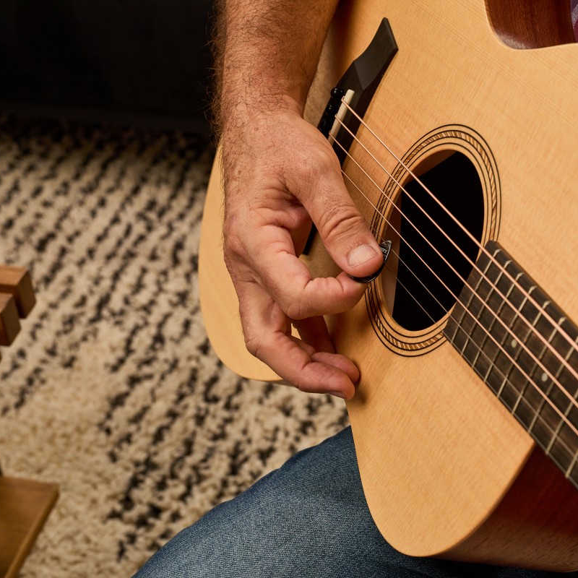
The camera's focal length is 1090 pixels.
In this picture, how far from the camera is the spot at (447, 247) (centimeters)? 65.0 centimeters
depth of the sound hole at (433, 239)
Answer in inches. 26.0 inches
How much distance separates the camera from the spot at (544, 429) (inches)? 20.7 inches
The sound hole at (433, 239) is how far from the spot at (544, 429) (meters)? 0.174 meters
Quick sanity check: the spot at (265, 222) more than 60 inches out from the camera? No
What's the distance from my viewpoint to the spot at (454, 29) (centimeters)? 65.7 centimeters
